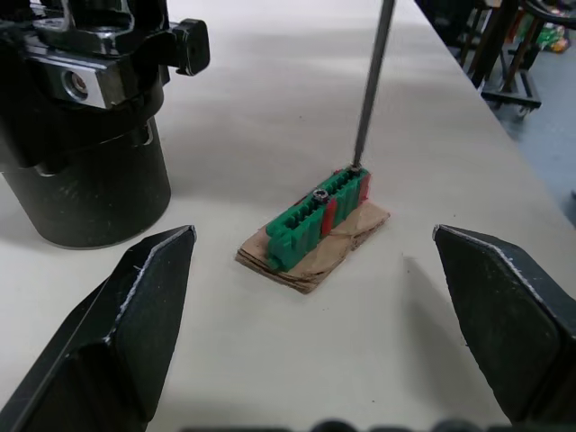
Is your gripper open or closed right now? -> It's open
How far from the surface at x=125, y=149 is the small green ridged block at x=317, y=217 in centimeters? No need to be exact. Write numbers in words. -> Six centimetres.
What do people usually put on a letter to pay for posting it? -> A postage stamp
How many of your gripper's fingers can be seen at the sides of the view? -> Two fingers
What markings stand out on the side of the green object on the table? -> It has red patches on its green side.
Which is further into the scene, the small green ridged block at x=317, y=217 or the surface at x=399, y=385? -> The small green ridged block at x=317, y=217.
